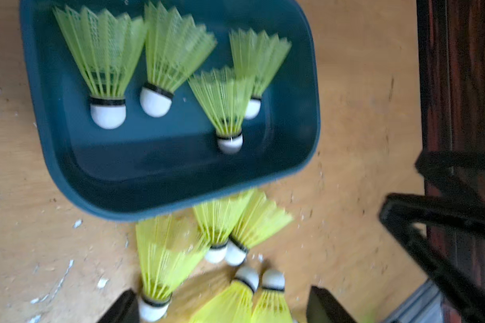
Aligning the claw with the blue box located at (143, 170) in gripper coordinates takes 7 centimeters to the left and 4 centimeters down.
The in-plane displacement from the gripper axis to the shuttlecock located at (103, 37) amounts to 8 centimeters to the left and 7 centimeters up.
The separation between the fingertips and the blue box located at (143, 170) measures 17 centimeters.
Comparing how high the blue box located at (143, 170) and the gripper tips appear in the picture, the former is higher.
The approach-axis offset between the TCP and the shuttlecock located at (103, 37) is 13 centimeters.
